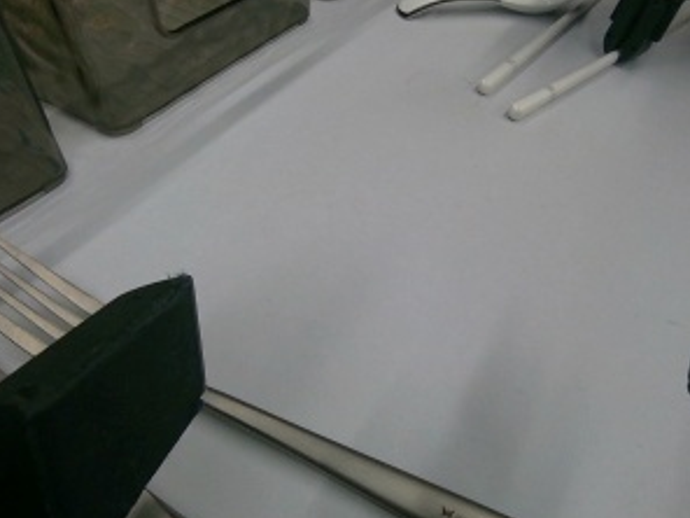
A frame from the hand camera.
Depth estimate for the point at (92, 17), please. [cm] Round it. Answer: 19
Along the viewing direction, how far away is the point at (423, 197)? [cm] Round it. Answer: 22
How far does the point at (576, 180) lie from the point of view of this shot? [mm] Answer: 231
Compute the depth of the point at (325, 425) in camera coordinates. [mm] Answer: 154
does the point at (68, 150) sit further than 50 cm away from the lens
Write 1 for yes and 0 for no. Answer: 0
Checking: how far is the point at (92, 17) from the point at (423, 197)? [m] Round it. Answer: 0.14
